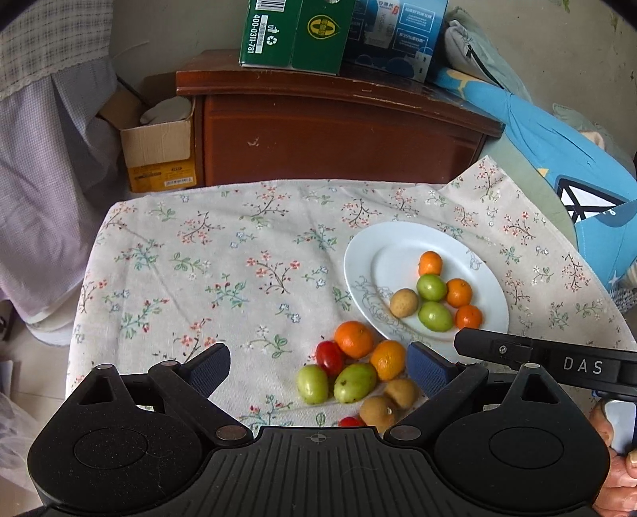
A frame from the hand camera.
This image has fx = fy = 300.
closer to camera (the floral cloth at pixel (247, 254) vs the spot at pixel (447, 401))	spot at pixel (447, 401)
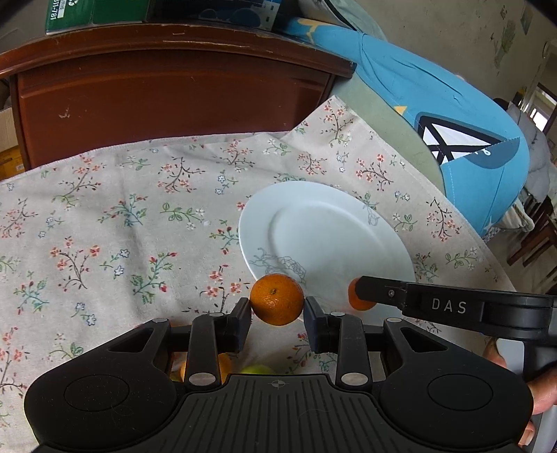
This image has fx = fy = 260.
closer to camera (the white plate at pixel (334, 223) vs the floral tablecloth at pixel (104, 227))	floral tablecloth
